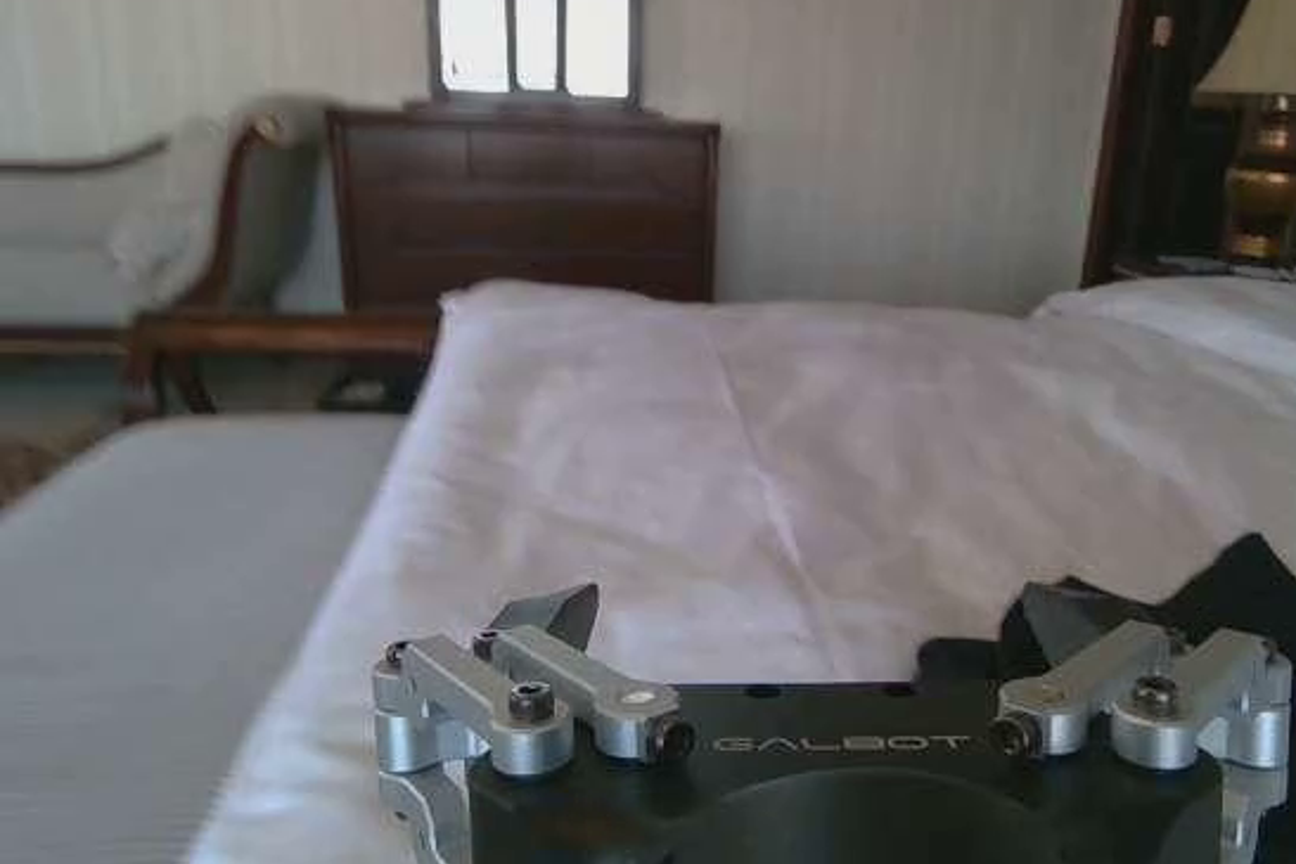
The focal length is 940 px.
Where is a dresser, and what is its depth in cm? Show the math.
Position in the image: (586, 197)
Edge pixels: (337, 210), (713, 200)
Size in the image = √((713 − 337)² + (210 − 200)²) = 376 px
Actual size ≈ 110.4 cm
Depth = focal length × actual size ÷ size in the image = 940 × 110.4 ÷ 376 = 276.0 cm
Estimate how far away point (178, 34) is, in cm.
291.0
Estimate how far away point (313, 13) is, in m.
2.963
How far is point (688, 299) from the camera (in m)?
2.983
